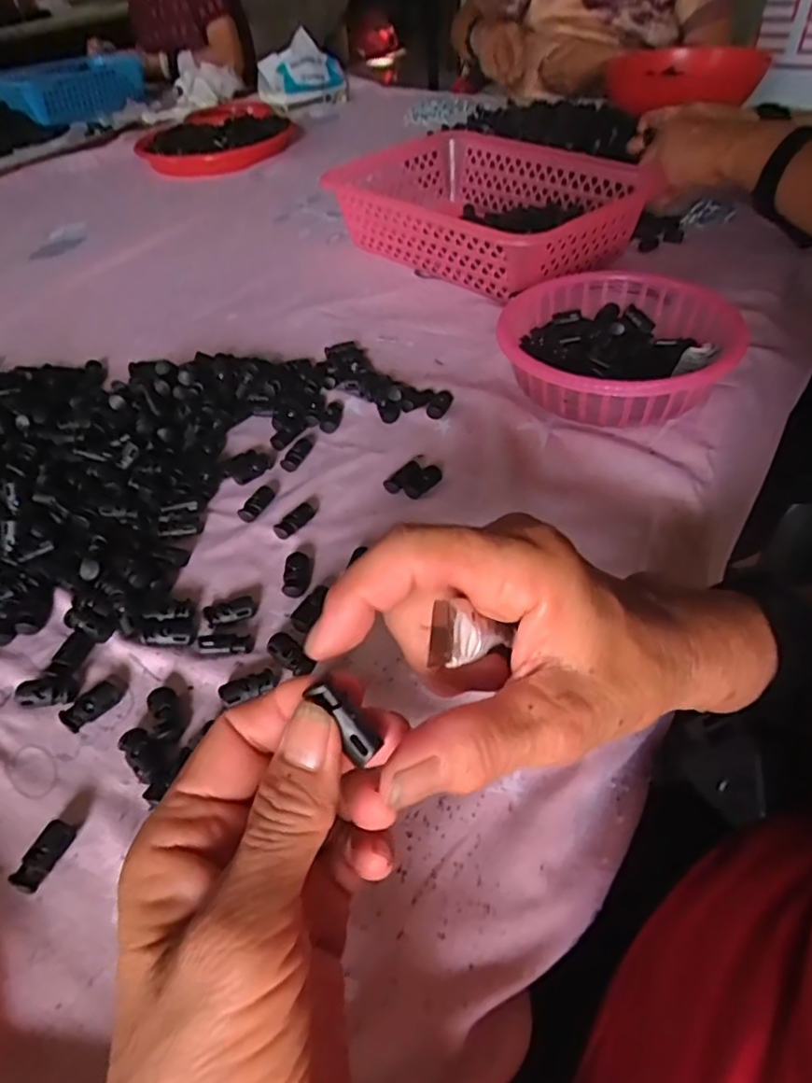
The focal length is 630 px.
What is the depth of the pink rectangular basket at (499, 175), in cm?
66.6
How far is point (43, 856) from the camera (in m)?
0.264
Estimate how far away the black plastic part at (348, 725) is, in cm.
18.3
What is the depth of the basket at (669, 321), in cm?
48.4
